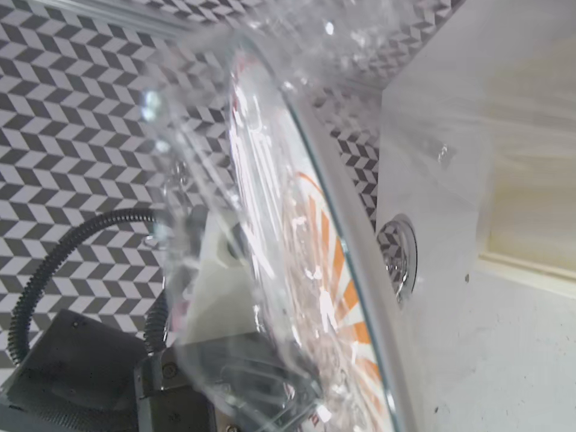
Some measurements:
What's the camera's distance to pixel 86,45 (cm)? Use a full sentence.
Measured from the camera, pixel 86,45 is 75.2 centimeters away.
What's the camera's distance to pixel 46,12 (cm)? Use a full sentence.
Pixel 46,12 lies at roughly 74.2 centimeters from the camera.
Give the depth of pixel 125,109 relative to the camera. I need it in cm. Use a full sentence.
In camera coordinates, pixel 125,109 has a depth of 75.6 centimeters.
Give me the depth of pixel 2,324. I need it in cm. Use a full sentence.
From where the picture was taken, pixel 2,324 is about 68.4 centimeters away.
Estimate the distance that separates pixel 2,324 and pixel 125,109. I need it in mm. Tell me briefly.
Straight-line distance, pixel 2,324 to pixel 125,109: 340 millimeters.
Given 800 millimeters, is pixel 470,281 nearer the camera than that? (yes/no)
yes
